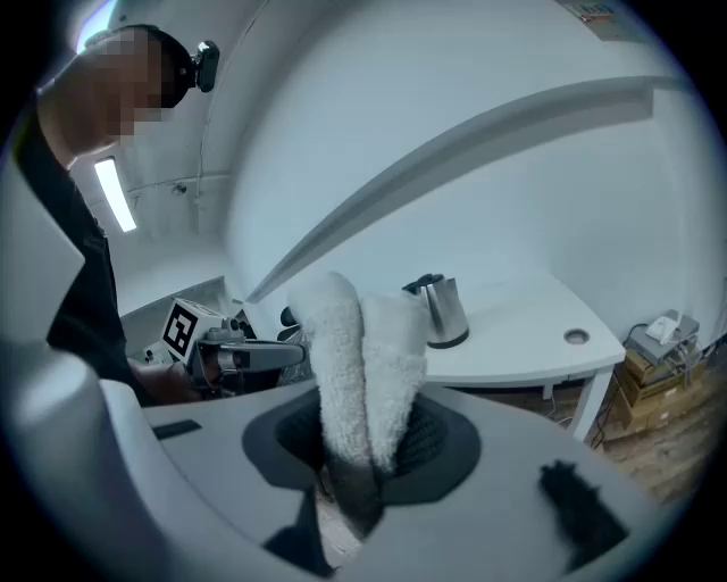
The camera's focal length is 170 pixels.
<question>Need to know the nearer one: the point at (x=294, y=250) or the point at (x=487, y=255). Return JSON.</question>
<answer>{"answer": "point at (x=487, y=255)"}</answer>
<question>Need to know the nearer one: the point at (x=373, y=231) or the point at (x=319, y=264). Return JSON.</question>
<answer>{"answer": "point at (x=373, y=231)"}</answer>
<question>Need to know the nearer one: the point at (x=444, y=157) or the point at (x=352, y=233). Return JSON.</question>
<answer>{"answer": "point at (x=444, y=157)"}</answer>
<question>the depth at the point at (x=429, y=248) (centimetres)? Return JSON.</question>
<answer>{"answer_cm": 84.2}</answer>
<question>Estimate the true distance between the point at (x=429, y=248) and the point at (x=294, y=250). I need it in centimetres. Return JSON.</question>
<answer>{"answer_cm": 112.4}</answer>
<question>How far from the point at (x=319, y=264) is the point at (x=373, y=231) (centimetres)? Return JSON.</question>
<answer>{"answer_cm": 62.7}</answer>
<question>The point at (x=487, y=255) to the point at (x=444, y=157), how far (centimetres)? Return JSON.</question>
<answer>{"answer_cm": 49.3}</answer>
